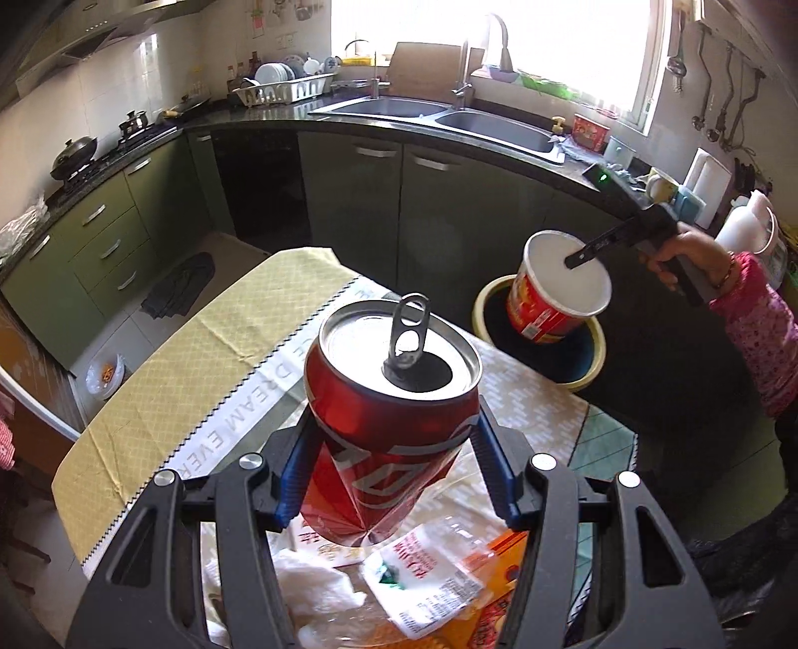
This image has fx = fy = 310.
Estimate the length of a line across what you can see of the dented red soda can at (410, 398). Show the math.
Real span: about 5.6 cm
Edges: (327, 434), (481, 368)
Apparent span = sqrt((481 - 327)^2 + (434 - 368)^2) = 168 px
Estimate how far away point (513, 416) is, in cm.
30.3
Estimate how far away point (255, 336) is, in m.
0.355
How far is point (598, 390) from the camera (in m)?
0.933
